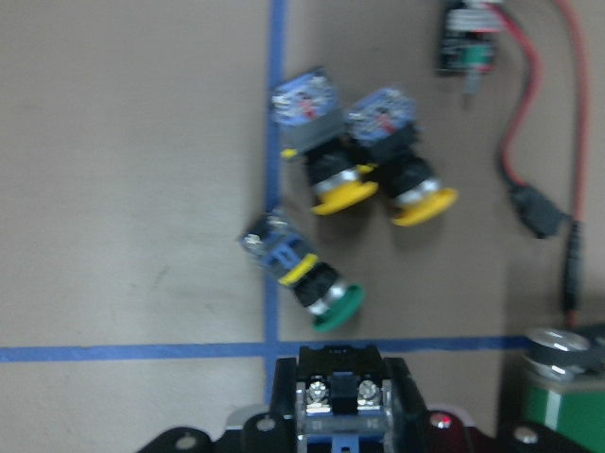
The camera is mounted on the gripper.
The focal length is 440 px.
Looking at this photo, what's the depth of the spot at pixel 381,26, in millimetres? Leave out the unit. 285
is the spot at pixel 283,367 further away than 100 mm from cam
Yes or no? yes
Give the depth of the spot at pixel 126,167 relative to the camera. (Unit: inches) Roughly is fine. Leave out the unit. 11
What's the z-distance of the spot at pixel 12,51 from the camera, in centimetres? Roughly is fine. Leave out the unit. 27
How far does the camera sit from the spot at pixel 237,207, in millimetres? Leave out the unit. 295
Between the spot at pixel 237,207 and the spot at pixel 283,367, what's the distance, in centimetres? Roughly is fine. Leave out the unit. 17
